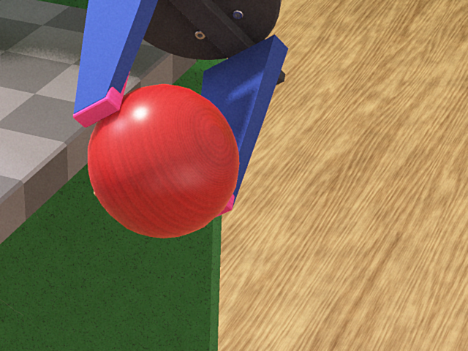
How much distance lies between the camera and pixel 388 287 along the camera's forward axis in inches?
83.91

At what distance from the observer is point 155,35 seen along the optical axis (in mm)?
609

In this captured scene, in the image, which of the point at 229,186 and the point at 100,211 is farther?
the point at 100,211

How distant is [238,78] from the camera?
1.928 feet

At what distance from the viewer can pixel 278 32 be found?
3.057 m

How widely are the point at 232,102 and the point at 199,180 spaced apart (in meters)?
0.091

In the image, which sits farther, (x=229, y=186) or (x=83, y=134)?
(x=83, y=134)

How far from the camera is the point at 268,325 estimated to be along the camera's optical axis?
2026 millimetres

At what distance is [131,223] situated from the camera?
506 mm

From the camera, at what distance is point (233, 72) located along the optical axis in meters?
0.594

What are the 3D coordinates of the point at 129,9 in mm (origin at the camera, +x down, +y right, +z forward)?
(-67, -42, 529)

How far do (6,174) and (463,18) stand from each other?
98.83 inches

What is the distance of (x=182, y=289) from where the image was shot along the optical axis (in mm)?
1135

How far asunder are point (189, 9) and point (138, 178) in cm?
12.2

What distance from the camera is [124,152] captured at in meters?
0.493

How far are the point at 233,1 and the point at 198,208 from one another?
126 millimetres

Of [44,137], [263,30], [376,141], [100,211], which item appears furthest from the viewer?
[376,141]

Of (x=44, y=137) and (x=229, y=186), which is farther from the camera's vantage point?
(x=44, y=137)

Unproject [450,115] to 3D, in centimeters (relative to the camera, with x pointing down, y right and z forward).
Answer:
(-12.4, 44.6, 269.9)

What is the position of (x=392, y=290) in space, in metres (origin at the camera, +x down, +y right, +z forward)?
(0.186, 0.256, 2.122)

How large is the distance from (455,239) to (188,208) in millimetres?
1817

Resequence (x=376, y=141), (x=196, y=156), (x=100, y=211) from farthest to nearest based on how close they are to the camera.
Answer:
(x=376, y=141), (x=100, y=211), (x=196, y=156)

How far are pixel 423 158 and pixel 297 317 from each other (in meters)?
0.606
